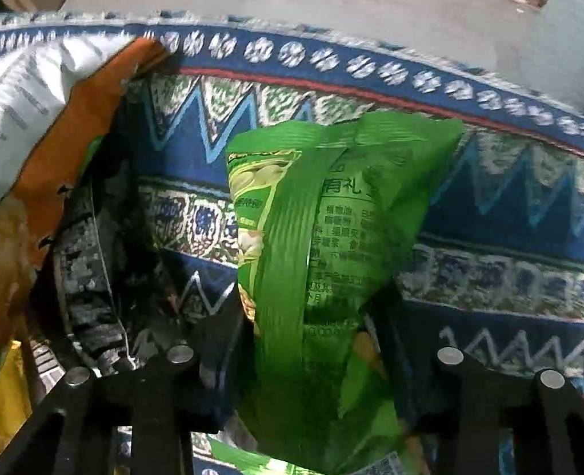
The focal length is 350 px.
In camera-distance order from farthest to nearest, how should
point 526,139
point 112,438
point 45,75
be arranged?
1. point 526,139
2. point 45,75
3. point 112,438

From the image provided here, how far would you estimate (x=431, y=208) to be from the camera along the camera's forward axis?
0.14 m

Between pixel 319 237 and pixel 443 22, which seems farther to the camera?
pixel 443 22

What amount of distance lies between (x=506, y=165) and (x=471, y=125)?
2.3 cm

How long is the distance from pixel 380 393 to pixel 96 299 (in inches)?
3.91

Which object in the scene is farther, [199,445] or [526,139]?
[199,445]

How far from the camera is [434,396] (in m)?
0.07

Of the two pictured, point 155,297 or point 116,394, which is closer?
point 116,394

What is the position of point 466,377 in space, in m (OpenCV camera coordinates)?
(0.038, 0.033, 0.068)

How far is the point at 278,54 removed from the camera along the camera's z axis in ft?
0.43

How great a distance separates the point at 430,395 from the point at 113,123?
0.544ft

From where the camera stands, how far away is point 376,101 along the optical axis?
0.421 feet

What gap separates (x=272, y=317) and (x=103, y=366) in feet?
0.22

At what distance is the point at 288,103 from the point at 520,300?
0.13m

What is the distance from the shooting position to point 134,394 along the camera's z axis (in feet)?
0.24

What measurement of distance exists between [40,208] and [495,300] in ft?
0.60

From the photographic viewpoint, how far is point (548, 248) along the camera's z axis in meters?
0.13

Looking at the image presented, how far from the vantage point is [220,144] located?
14.6 centimetres

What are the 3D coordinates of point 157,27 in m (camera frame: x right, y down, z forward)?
(-0.066, -0.096, 0.136)

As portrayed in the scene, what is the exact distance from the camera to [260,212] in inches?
3.69

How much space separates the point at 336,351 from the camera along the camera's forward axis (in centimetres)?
8.6

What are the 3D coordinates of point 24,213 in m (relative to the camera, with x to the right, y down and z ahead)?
(-0.091, -0.005, 0.094)

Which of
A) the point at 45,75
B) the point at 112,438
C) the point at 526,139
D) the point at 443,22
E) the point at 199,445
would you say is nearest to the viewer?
the point at 112,438
